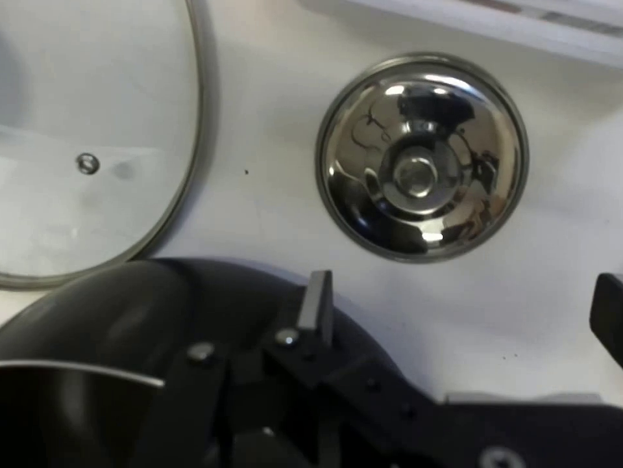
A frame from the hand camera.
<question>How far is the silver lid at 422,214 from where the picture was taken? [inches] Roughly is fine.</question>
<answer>About 9 inches.</answer>
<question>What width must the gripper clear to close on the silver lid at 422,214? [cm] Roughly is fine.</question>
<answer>About 10 centimetres.</answer>
